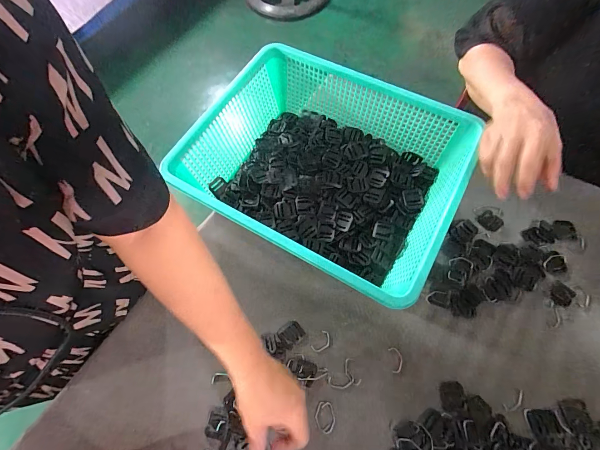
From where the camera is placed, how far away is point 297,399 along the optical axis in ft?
1.143

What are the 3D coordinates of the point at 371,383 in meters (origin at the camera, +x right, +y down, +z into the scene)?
(0.099, 0.218, 0.424)

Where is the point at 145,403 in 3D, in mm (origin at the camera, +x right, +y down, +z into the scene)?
(-217, 250, 431)

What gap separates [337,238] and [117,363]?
0.372 meters

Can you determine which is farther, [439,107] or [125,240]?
[439,107]

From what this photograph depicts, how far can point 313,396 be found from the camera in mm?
420

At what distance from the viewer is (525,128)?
370 millimetres

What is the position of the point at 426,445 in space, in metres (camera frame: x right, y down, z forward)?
(0.159, 0.278, 0.388)

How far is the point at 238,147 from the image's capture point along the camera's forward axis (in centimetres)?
54.3

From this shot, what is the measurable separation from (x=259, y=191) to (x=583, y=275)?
1.717ft

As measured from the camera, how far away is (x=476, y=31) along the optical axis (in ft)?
1.807

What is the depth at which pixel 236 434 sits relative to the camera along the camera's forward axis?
40.3 cm

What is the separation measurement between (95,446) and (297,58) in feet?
2.111

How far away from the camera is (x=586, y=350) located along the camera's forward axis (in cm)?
43.8

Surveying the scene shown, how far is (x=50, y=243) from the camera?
0.207 metres

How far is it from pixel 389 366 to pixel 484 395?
0.128 m

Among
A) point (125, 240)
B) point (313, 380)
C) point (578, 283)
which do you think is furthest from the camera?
point (578, 283)

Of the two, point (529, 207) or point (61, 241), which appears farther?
point (529, 207)

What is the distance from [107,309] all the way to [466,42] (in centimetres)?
74.6

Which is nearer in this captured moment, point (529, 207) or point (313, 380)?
point (313, 380)

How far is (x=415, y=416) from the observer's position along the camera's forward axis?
0.402 metres

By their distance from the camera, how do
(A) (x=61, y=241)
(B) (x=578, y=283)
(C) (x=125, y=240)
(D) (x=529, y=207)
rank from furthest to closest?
(D) (x=529, y=207) → (B) (x=578, y=283) → (C) (x=125, y=240) → (A) (x=61, y=241)

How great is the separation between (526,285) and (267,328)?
0.402m
